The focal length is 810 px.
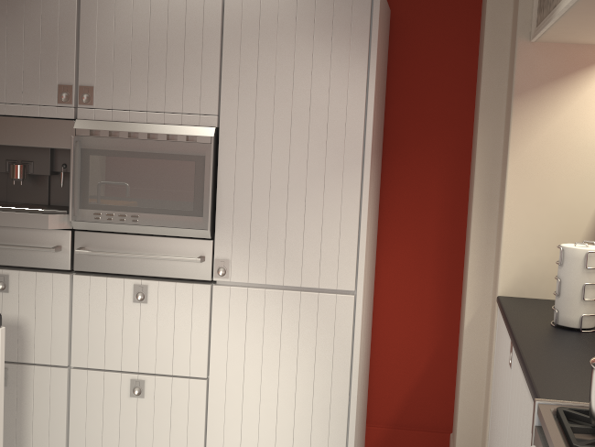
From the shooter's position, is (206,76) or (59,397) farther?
(59,397)

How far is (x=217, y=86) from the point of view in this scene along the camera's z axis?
3442 millimetres

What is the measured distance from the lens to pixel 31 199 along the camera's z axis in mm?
3853

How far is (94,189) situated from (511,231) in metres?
1.78

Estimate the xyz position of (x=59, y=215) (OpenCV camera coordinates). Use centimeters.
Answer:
(-102, -3, 359)

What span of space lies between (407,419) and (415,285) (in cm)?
70

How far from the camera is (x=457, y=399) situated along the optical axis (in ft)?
12.8

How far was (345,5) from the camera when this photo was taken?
3315 millimetres

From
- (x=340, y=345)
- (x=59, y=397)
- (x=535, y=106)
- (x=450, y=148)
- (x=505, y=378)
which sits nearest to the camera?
(x=505, y=378)

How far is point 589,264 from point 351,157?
1.09m

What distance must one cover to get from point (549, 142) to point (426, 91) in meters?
0.91

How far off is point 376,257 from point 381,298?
210 mm

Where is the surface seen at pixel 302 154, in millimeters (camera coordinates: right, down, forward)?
(22, -290, 3412)

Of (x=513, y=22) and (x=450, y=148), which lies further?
(x=450, y=148)

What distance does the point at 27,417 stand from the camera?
3747mm

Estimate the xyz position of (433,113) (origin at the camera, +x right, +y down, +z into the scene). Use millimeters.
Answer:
(681, -553, 4018)

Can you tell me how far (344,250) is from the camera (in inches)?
135

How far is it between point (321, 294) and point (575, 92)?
1345 millimetres

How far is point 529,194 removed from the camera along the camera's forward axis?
10.8 ft

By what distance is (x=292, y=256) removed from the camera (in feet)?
11.4

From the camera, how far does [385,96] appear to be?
4051mm

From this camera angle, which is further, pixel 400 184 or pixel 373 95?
pixel 400 184

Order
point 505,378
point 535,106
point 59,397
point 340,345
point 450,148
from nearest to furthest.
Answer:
point 505,378 < point 535,106 < point 340,345 < point 59,397 < point 450,148
